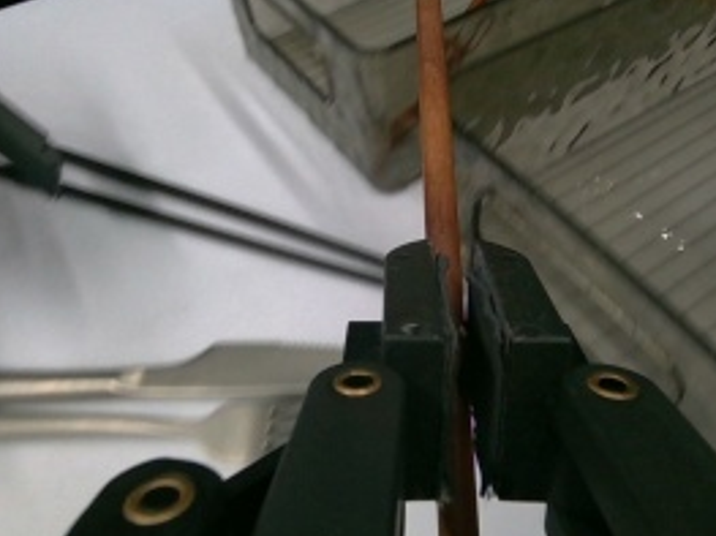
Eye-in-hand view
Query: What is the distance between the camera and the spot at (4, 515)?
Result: roughly 20.7 cm
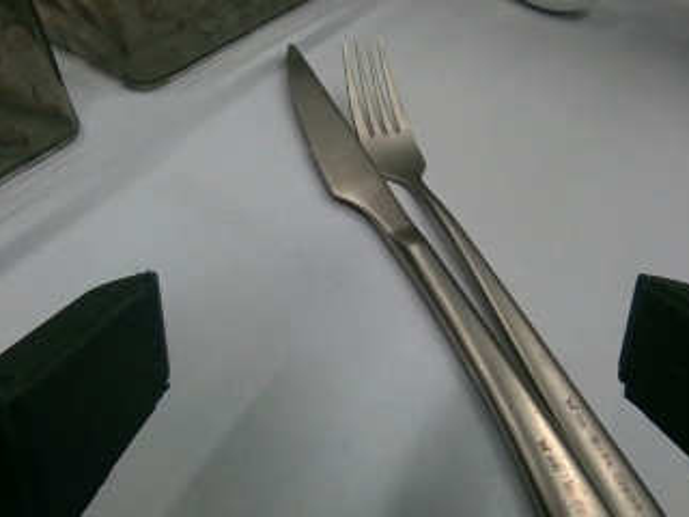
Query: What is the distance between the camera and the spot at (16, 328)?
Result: roughly 12.9 cm
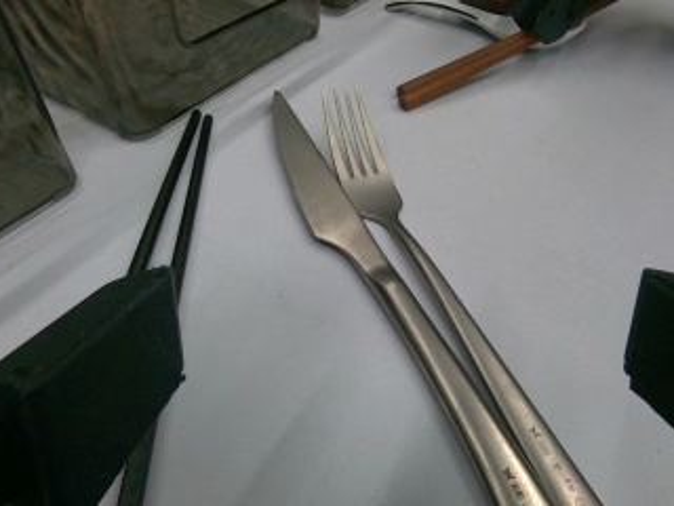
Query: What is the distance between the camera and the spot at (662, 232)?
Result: roughly 19.9 cm
